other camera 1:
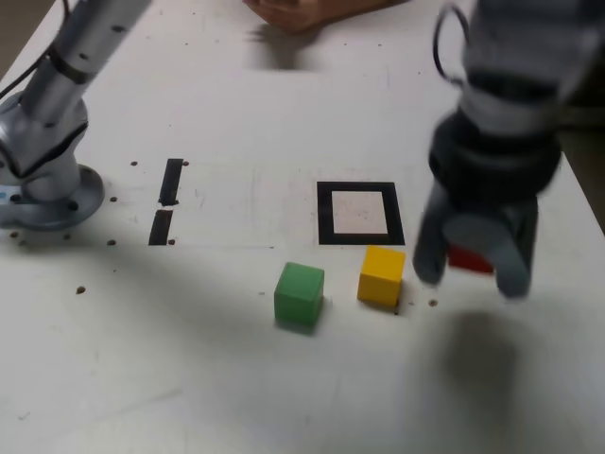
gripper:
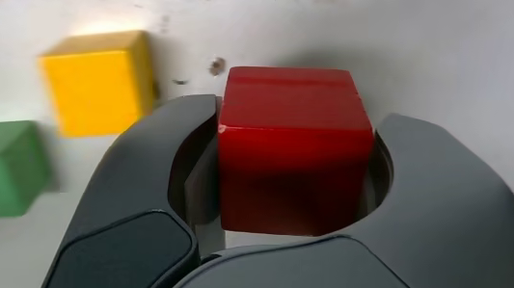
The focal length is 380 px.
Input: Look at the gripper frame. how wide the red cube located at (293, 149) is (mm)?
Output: I'd estimate 38 millimetres.
